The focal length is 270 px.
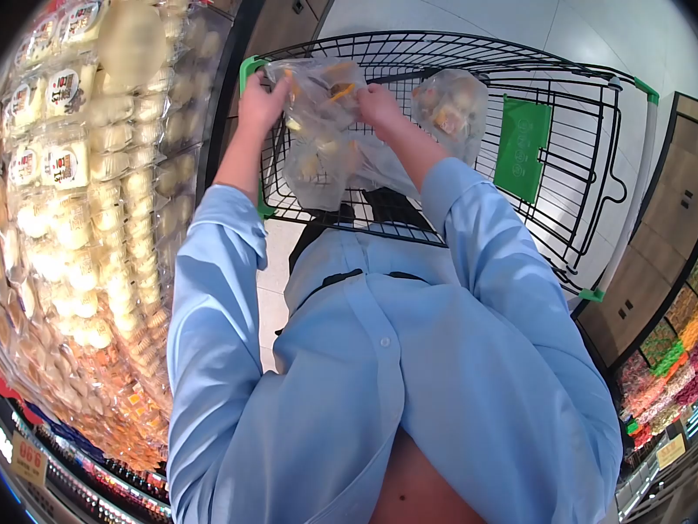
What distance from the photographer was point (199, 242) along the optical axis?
0.27m

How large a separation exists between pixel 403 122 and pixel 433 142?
0.182 feet

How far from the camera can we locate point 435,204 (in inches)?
12.92

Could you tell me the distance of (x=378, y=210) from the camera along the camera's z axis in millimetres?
1212

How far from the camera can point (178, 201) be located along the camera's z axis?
0.53 meters

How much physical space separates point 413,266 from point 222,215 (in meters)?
0.28

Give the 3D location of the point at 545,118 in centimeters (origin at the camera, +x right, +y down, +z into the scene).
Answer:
(45.9, -34.8, 44.0)

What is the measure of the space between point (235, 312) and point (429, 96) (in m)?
0.72

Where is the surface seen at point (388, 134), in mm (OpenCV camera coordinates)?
(59, -200, 385)

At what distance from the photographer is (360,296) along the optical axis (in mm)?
287

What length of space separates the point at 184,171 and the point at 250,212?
1.125ft

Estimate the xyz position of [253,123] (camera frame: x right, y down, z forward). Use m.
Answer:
(-0.143, -0.206, 0.344)

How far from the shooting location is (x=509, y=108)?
21.00 inches

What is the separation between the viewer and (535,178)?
0.53m

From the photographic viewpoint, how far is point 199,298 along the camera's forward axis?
0.771ft

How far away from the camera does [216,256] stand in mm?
266
